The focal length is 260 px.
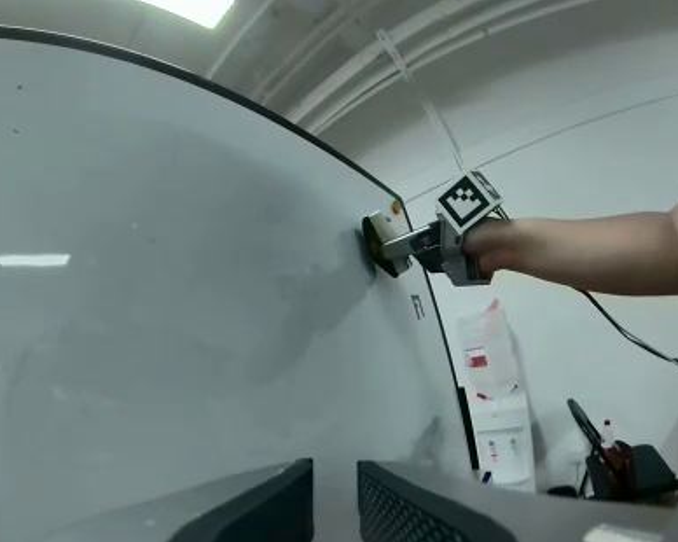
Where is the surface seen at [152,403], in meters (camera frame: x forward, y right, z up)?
(0.140, -0.128, -0.085)

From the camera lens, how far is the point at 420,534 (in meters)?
0.05

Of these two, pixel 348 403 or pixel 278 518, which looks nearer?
pixel 278 518

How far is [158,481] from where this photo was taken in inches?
4.56

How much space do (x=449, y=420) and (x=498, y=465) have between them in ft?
3.16

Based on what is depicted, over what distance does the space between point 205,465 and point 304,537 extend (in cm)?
12.4

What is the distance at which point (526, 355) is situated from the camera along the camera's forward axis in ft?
4.09

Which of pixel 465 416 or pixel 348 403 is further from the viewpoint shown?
pixel 465 416

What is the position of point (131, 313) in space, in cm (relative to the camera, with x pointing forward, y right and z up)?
(15.6, -14.7, -2.4)

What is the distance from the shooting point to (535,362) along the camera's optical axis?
1.22m

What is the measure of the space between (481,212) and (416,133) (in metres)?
1.76

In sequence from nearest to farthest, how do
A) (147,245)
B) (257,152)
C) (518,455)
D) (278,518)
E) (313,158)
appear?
1. (278,518)
2. (147,245)
3. (257,152)
4. (313,158)
5. (518,455)

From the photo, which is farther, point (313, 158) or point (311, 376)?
point (313, 158)

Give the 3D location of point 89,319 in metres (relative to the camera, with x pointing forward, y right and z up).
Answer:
(0.131, -0.163, -0.023)

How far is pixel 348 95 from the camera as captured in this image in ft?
5.33

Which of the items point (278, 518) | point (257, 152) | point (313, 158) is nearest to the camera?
point (278, 518)

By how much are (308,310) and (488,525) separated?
0.908ft

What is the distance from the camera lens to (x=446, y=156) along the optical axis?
167.4cm

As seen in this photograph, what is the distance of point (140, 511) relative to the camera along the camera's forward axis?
0.320 ft

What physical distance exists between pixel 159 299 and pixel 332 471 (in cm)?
24.6

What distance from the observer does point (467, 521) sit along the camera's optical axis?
4.3 cm

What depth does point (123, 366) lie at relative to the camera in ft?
0.45

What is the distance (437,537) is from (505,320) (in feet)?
4.98
